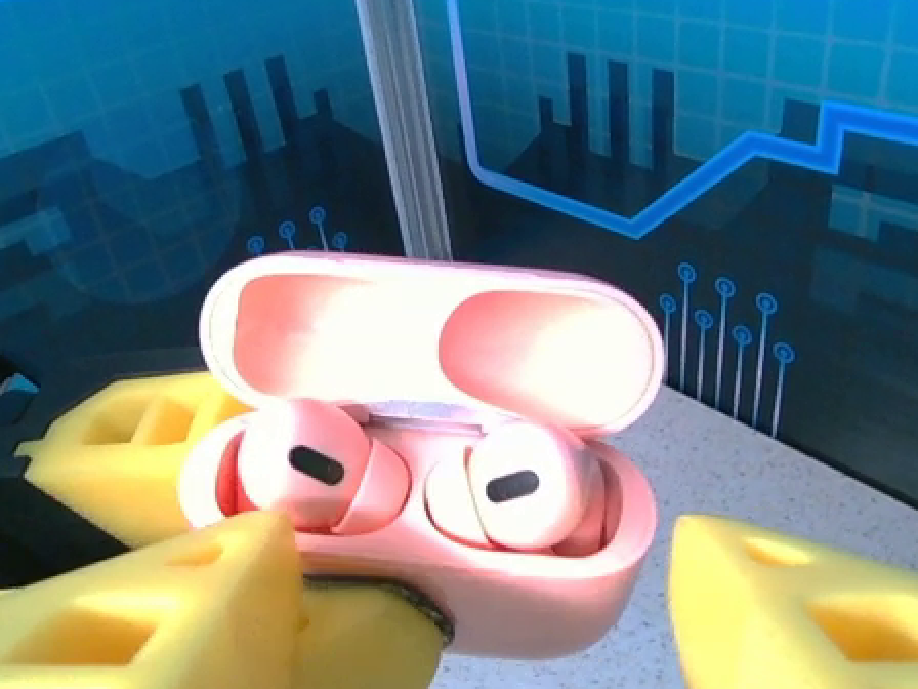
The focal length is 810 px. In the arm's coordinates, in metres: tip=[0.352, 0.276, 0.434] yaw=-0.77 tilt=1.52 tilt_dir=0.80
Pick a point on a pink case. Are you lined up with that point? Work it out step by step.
Pink case: pixel (574, 579)
Spot straight below the gripper: (484, 570)
Offset right in the picture ≈ 0.011 m
Offset up in the picture ≈ 0.001 m
Picture right, in the arm's axes = (cos(yaw), sin(yaw)) = (cos(-0.77), sin(-0.77)) = (0.718, -0.696)
Picture up, in the arm's axes = (-sin(yaw), cos(yaw)) = (0.696, 0.718)
Move = offset right · picture right + offset up · picture up = 0.011 · (0.718, -0.696) + 0.001 · (0.696, 0.718) = (0.009, -0.007) m
Goal = tip + move = (0.352, 0.276) + (0.009, -0.007) = (0.361, 0.269) m
Distance to move = √(0.009² + (-0.007)²) = 0.011 m
Lined up (within 0.02 m)? 0.011 < 0.02, so yes
